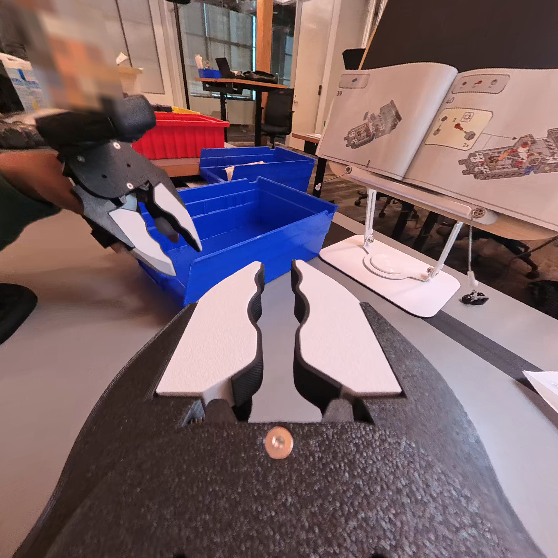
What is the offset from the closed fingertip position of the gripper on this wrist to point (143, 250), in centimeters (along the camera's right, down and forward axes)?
(-14.7, -2.3, 11.1)

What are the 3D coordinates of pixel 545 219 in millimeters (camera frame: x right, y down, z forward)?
(257, -57, 226)

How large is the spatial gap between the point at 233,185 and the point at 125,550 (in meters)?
0.498

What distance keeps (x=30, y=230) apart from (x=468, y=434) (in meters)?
0.678

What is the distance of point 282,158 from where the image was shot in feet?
2.703

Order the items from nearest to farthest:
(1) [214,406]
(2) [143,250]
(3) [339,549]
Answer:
(3) [339,549]
(1) [214,406]
(2) [143,250]

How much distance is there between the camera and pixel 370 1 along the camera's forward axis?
12.399ft

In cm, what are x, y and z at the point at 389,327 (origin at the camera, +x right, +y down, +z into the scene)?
(4.0, 1.7, 8.4)

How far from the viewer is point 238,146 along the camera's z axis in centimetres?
486.3

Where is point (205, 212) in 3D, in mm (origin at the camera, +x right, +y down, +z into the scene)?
(-143, -130, 456)

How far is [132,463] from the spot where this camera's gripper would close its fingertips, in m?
0.111

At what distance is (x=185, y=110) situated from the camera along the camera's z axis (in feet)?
3.503

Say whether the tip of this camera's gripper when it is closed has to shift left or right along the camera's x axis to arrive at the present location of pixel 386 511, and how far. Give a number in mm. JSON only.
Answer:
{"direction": "right", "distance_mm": 19}

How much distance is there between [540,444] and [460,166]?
29.6cm

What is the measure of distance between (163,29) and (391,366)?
24.588 ft

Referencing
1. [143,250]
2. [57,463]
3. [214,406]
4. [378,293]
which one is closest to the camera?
[214,406]

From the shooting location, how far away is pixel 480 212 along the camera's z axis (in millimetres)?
264

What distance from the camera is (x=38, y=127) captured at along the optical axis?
0.688 ft

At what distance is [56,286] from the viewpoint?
34.1 centimetres

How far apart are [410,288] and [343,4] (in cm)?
560.6

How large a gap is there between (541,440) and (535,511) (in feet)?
0.238

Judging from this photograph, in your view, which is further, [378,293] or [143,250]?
[378,293]

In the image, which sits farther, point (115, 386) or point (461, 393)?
point (461, 393)

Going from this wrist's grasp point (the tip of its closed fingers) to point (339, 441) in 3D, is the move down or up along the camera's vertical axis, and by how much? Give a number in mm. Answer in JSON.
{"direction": "down", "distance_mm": 43}

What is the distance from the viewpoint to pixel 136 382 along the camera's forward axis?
6.6 centimetres

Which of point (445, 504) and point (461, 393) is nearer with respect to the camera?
point (445, 504)

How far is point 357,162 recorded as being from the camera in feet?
1.209
